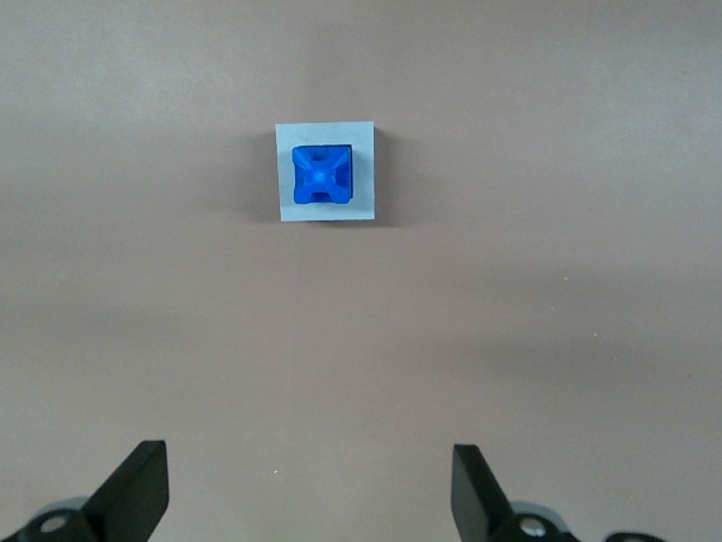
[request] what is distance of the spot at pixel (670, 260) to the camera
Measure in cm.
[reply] Looks like 55.2 centimeters.
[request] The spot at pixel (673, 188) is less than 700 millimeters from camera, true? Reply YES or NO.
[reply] YES
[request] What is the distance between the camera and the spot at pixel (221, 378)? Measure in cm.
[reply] Maybe 59.3 centimeters.
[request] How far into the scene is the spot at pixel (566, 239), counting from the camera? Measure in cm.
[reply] It's 54.9 centimeters away.
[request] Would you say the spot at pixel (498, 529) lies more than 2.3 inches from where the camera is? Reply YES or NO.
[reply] YES
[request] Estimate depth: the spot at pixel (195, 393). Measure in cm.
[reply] That's 59.8 centimeters.
